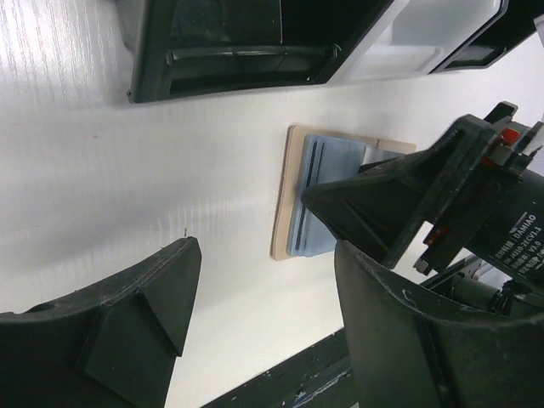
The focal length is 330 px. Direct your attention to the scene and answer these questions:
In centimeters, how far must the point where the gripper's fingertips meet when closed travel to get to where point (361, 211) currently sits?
8.3

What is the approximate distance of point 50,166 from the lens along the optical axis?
15.7 centimetres

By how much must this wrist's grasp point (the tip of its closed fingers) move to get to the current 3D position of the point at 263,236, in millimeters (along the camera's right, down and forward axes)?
(-4, 6, 103)

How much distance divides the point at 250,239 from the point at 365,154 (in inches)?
5.33

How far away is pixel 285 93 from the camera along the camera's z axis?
0.755ft

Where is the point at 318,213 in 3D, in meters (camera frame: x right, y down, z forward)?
(0.030, 0.005, 0.233)

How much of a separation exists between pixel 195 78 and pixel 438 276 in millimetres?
461

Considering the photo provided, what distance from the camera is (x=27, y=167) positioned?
151mm

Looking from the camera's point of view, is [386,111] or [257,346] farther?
[386,111]

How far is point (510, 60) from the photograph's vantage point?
446mm

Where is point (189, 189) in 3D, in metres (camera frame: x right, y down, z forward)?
(-0.053, -0.011, 0.204)

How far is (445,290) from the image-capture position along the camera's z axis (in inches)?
19.51

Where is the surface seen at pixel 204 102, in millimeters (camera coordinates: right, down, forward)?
(-42, -62, 196)

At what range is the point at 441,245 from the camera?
0.191 m

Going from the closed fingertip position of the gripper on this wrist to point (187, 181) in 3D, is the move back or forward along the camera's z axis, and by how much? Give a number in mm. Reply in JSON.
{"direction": "forward", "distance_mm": 53}

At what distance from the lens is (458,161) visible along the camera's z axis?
156 mm

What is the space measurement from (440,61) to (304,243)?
182mm

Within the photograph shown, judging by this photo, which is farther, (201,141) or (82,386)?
(201,141)

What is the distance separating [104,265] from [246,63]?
0.133 m

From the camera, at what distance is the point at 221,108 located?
20.4cm

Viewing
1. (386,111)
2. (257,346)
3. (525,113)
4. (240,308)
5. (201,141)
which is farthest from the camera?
(525,113)

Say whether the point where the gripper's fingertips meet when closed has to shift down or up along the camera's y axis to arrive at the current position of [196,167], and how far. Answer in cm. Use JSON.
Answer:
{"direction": "up", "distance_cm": 4.1}

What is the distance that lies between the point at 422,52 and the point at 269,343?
0.264 m

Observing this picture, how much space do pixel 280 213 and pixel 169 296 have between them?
153 mm

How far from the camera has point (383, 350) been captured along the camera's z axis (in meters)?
0.077

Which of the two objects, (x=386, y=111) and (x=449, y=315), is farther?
(x=386, y=111)

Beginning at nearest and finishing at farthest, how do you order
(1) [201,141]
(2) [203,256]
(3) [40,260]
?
(3) [40,260] → (1) [201,141] → (2) [203,256]
